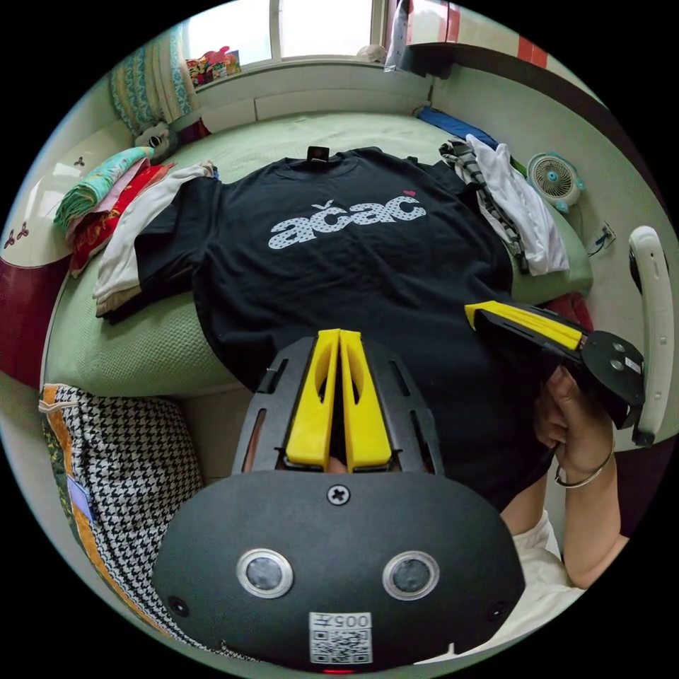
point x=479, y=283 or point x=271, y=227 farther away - point x=271, y=227
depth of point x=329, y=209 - 33.4 cm
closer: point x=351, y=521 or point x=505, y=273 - point x=351, y=521
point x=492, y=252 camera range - 29.7 cm
